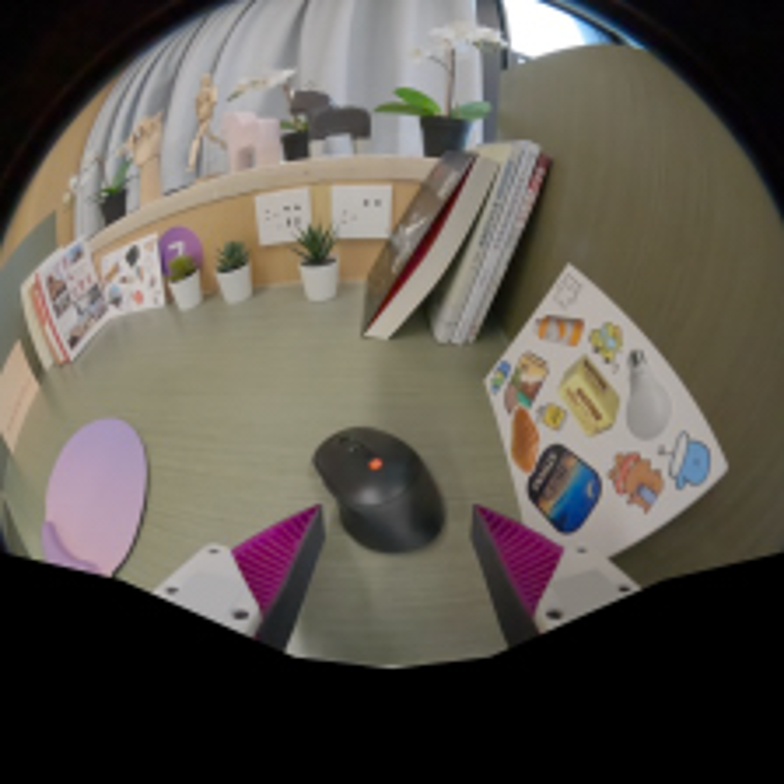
Q1. From the mouse @ (386, 498), how far is the picture card @ (603, 439)?
A: 40.4 cm
B: 14.4 cm
C: 8.6 cm
D: 24.1 cm
A1. B

Q2. The mouse: how wide?
A: 12.3 cm
B: 3.2 cm
C: 6.2 cm
D: 24.4 cm
A2. C

Q3. From where this photo was taken, how far away is the mouse?
A: 8.8 cm
B: 18.3 cm
C: 6.1 cm
D: 12.7 cm
A3. B

